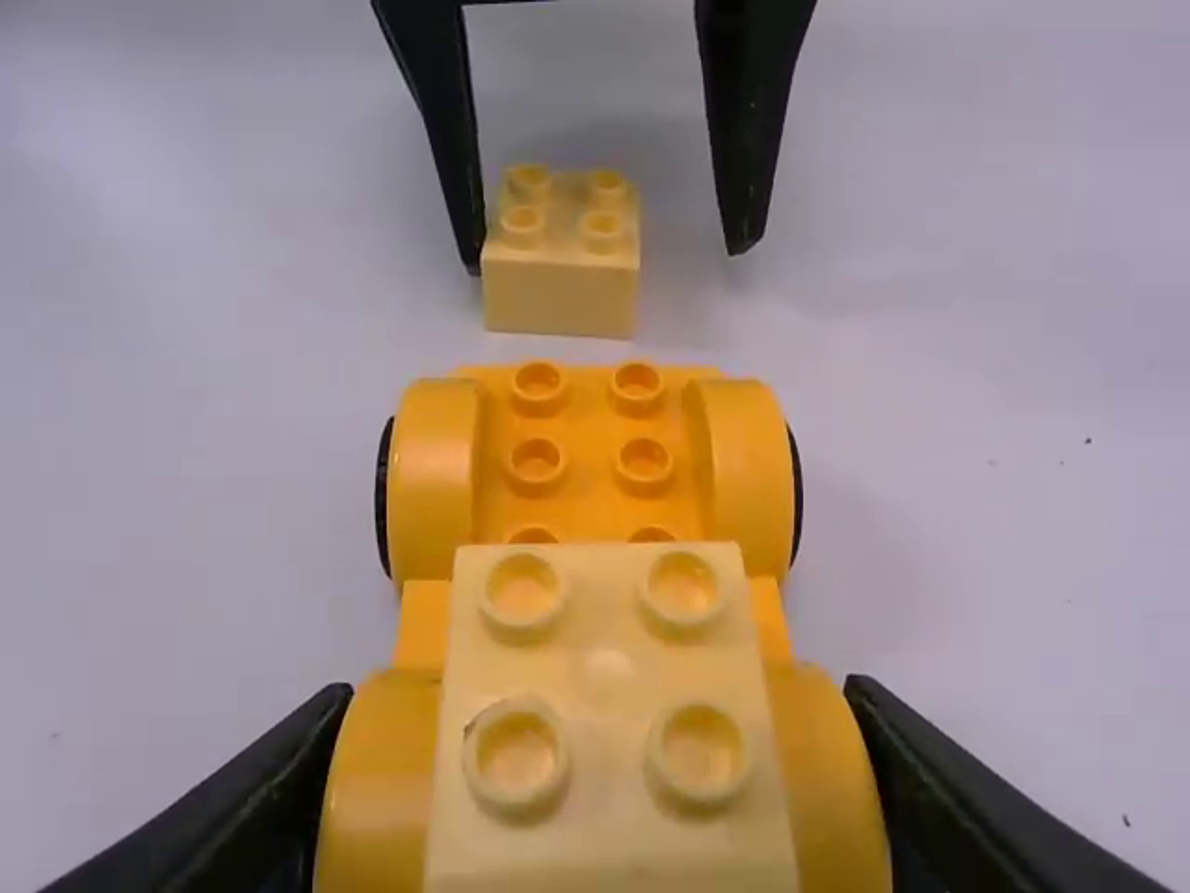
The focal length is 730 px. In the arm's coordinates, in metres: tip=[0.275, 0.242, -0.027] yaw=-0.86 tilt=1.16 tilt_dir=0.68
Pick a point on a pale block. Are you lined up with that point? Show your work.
Pale block: at (608, 650)
Where the gripper would land if it went straight down: (602, 722)
Offset right in the image ≈ -0.001 m
Offset up in the image ≈ -0.002 m
Image right, in the arm's axes = (cos(yaw), sin(yaw)) = (cos(-0.86), sin(-0.86)) = (0.652, -0.758)
Image up, in the arm's axes = (-sin(yaw), cos(yaw)) = (0.758, 0.652)
Move = offset right * image right + offset up * image up = -0.001 * (0.652, -0.758) + (-0.002) * (0.758, 0.652) = (-0.002, -0.001) m
Goal = tip + move = (0.275, 0.242) + (-0.002, -0.001) = (0.273, 0.241) m
Distance to move = sqrt((-0.002)^2 + (-0.001)^2) = 0.002 m
Lined up (within 0.02 m)? 0.002 < 0.02, so yes
